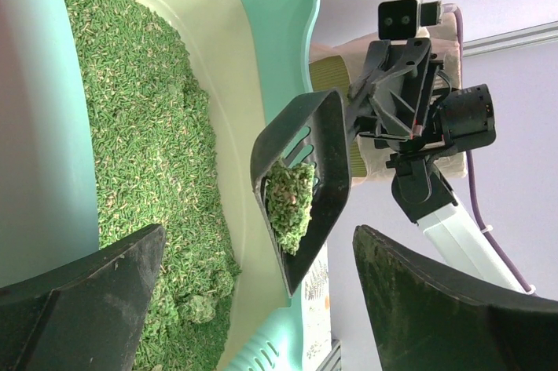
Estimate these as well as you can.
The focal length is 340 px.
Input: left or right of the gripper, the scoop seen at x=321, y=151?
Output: right
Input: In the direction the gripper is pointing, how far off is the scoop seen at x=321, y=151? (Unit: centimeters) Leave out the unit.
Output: 9.9
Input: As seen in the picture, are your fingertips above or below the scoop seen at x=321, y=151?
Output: below
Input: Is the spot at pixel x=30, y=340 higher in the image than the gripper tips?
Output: no
